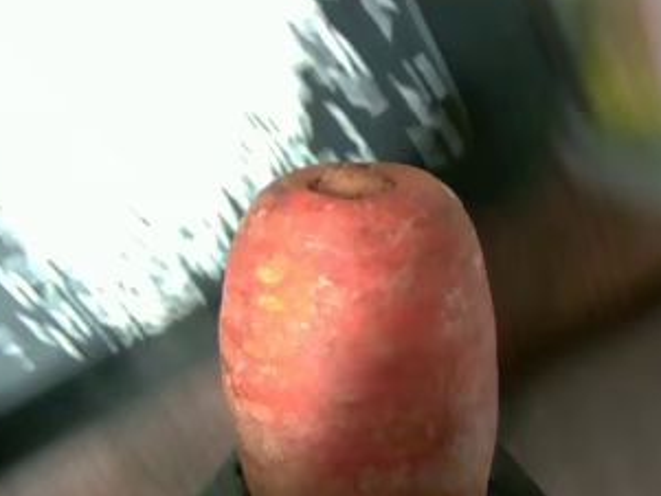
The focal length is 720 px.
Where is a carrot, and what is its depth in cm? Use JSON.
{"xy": [361, 378], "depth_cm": 6.8}
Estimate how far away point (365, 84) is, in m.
0.20
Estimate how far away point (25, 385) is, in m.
0.19
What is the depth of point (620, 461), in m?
0.23
